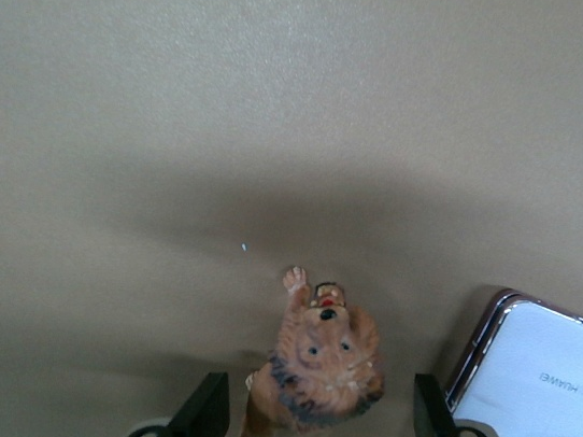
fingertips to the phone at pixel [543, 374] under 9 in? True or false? true
